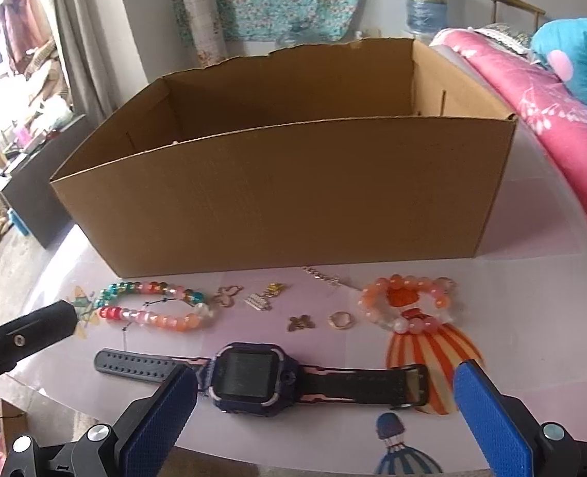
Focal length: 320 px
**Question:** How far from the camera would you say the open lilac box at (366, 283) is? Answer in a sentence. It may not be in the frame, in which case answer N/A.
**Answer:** N/A

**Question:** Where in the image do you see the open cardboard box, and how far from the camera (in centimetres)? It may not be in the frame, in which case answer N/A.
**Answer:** (295, 196), 17.6 cm

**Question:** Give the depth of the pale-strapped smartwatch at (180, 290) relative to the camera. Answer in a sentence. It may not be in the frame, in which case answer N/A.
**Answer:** N/A

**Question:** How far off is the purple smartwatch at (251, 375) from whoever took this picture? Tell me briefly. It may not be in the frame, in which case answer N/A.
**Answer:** Somewhere near 15.9 cm.

